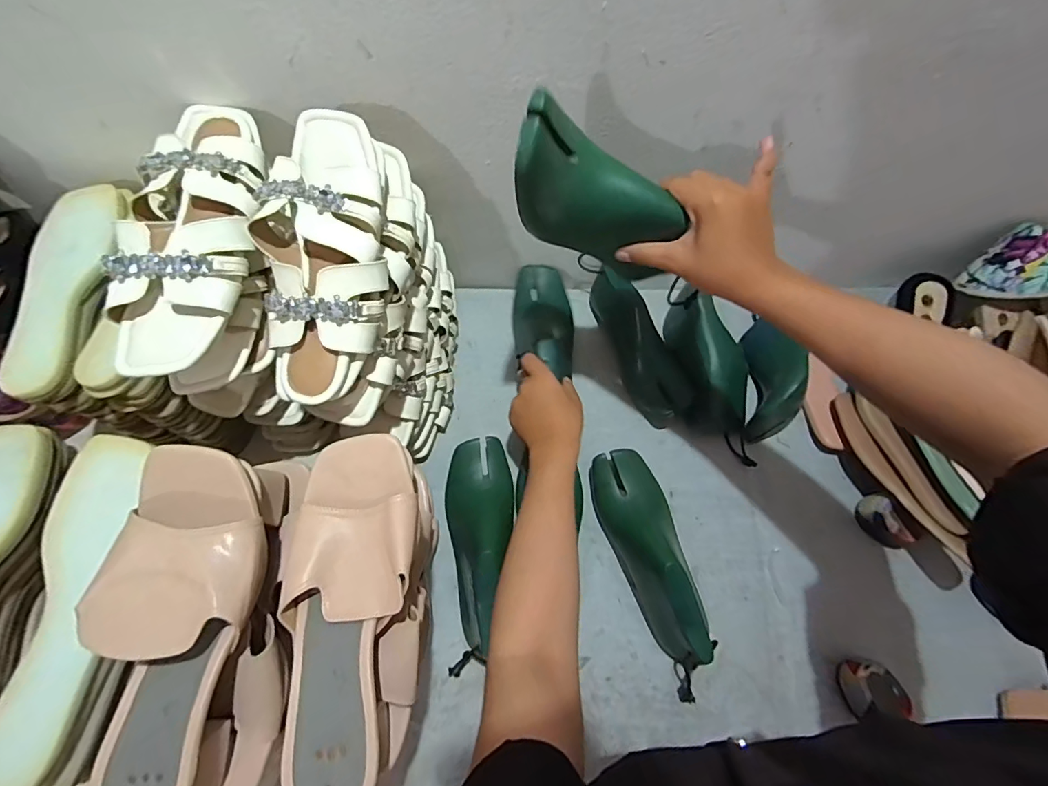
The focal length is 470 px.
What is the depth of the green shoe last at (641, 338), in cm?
63.4
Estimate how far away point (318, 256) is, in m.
0.38
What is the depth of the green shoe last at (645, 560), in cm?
52.5
